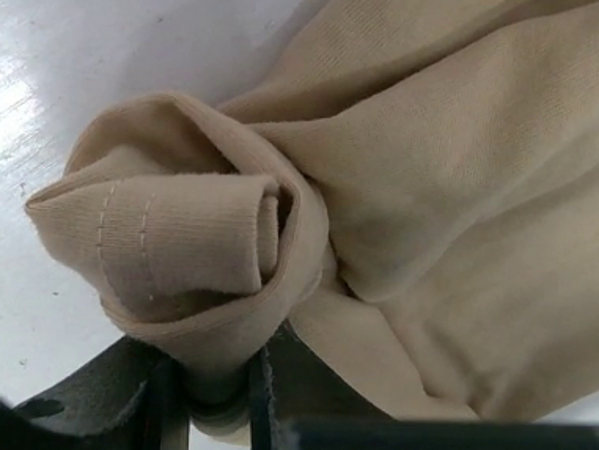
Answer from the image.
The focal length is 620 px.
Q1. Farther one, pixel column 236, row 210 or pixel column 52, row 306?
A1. pixel column 52, row 306

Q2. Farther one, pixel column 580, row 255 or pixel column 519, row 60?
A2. pixel column 580, row 255

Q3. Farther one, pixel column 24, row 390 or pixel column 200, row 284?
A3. pixel column 24, row 390

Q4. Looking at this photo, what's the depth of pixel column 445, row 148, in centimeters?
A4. 14.0

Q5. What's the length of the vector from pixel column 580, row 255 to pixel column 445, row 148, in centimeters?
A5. 8.3

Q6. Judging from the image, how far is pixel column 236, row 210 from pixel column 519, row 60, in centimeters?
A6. 7.9

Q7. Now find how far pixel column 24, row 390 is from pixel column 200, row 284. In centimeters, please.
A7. 11.2

